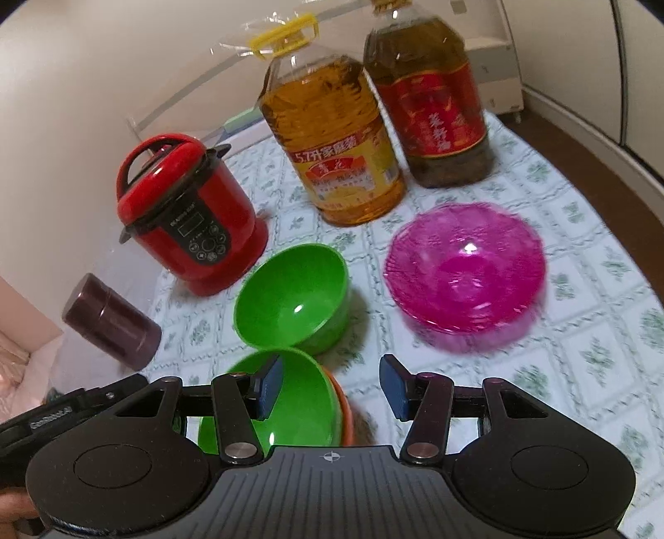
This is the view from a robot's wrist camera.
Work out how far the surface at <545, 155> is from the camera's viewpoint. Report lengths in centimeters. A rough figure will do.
110 centimeters.
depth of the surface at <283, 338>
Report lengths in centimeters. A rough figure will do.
39 centimeters.
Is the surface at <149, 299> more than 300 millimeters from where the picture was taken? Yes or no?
Yes.
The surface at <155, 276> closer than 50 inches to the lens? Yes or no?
Yes.
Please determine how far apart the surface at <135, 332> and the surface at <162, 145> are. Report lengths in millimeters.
353 millimeters.
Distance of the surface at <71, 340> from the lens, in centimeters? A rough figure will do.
80 centimeters.
